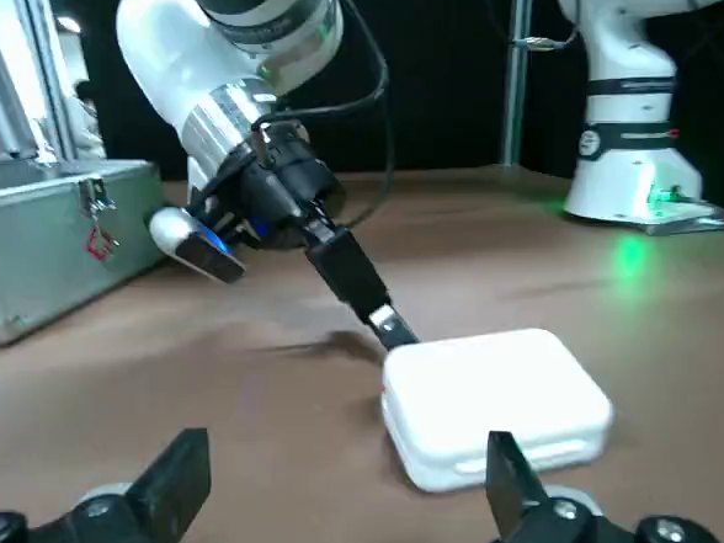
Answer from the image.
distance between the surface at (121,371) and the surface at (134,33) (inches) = 10.3
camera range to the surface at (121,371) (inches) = 13.9
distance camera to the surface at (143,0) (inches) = 15.1
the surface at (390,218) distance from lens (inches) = 31.4
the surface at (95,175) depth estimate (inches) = 18.5
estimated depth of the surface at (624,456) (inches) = 9.9
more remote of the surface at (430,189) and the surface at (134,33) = surface at (430,189)
